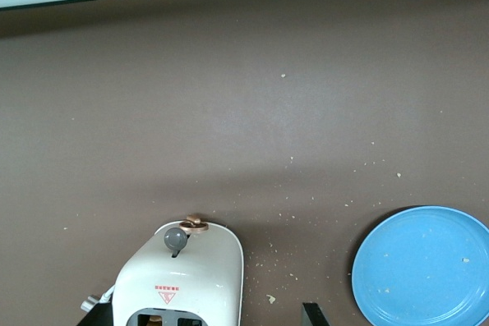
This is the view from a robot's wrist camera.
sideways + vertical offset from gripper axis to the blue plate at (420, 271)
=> right: 28.2 centimetres, then down: 7.9 centimetres
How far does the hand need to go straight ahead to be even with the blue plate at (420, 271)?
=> ~27.9 centimetres
